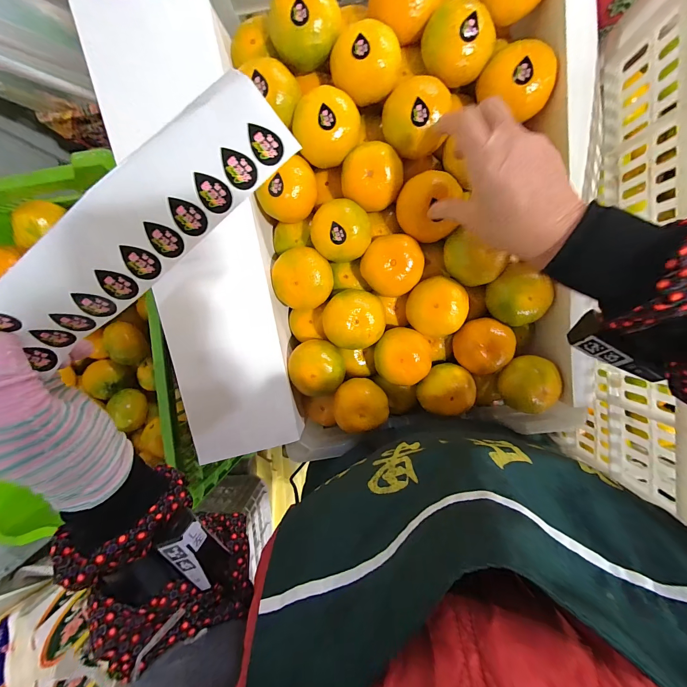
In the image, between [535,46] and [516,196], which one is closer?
[516,196]

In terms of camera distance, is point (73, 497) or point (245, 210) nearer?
point (73, 497)

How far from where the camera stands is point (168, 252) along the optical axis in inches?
7.33

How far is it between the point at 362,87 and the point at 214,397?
35.5 cm

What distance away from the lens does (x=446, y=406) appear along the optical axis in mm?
366

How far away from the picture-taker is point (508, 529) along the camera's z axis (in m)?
0.136

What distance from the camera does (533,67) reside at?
0.938 feet

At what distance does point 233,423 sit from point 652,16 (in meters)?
0.586

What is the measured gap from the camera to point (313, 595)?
181 millimetres

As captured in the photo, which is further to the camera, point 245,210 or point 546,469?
point 245,210

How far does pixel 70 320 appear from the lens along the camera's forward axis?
0.191 meters

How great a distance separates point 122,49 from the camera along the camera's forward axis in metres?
0.274

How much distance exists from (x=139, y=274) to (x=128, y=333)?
363 mm

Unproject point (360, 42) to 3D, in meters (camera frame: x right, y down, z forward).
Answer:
(0.016, -0.280, 0.290)

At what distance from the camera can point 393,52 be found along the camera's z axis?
30.0cm

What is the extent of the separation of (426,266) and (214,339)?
0.258 m

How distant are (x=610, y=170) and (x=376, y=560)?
0.466 m

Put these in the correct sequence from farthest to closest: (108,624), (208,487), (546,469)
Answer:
(208,487), (108,624), (546,469)

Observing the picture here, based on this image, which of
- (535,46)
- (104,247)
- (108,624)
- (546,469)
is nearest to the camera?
(104,247)

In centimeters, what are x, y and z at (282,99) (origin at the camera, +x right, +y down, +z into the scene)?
(-6.1, -24.3, 31.1)

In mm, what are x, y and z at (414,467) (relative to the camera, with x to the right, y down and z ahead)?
(52, 89, 226)

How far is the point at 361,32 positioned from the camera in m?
0.290

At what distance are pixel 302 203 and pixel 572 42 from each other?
0.965 feet
